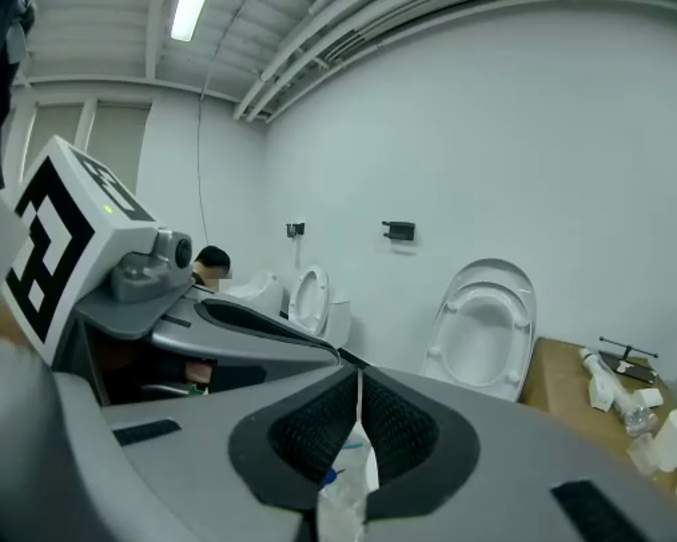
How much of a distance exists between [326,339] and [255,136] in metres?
2.839

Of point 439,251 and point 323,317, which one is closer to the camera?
point 439,251

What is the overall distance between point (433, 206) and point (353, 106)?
1.116m

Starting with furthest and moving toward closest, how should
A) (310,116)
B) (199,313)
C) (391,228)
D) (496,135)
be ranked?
(310,116), (391,228), (496,135), (199,313)

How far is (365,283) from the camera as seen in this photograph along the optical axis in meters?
1.402

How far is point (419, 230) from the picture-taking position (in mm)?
1068

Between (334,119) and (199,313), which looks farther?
(334,119)

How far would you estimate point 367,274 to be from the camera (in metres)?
1.379

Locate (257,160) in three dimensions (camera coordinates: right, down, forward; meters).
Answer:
(-1.158, -1.516, 2.558)

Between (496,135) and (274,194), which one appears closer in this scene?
(496,135)

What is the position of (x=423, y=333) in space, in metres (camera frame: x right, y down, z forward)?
(0.492, 0.365, 1.081)

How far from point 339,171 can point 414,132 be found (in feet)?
2.162

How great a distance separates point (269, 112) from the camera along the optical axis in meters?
2.337

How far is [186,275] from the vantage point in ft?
0.378

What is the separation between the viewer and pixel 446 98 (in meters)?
0.844

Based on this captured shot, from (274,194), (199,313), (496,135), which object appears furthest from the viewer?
(274,194)

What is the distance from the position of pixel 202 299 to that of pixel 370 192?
52.93 inches

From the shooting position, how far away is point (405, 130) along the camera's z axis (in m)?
1.065

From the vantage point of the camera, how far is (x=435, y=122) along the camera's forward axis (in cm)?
91.6

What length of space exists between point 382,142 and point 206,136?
2341 mm

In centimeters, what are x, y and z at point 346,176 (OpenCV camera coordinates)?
(5.1, -71.9, 146.4)

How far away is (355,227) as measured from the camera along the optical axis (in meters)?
1.431

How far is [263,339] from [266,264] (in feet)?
8.879
